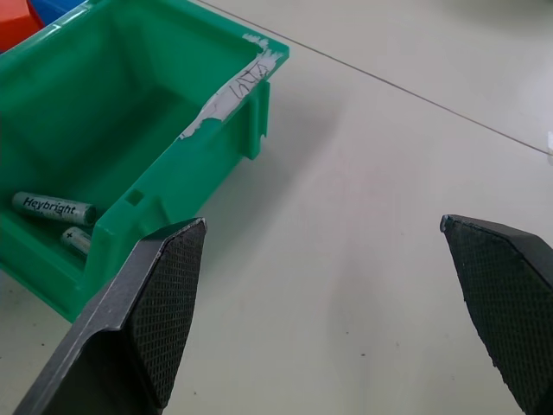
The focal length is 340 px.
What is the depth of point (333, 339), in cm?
18.9
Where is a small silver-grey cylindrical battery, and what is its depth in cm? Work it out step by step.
Position in the image: (50, 207)
Endpoints: (52, 219), (56, 198)
Span in the image = sqrt((56 - 52)**2 + (219 - 198)**2) = 21 px
Real span ~ 1.3 cm
Depth = focal length * real span / span in the image = 340 * 1.3 / 21 = 21.0 cm
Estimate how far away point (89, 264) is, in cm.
14.0
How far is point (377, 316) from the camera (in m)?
0.195
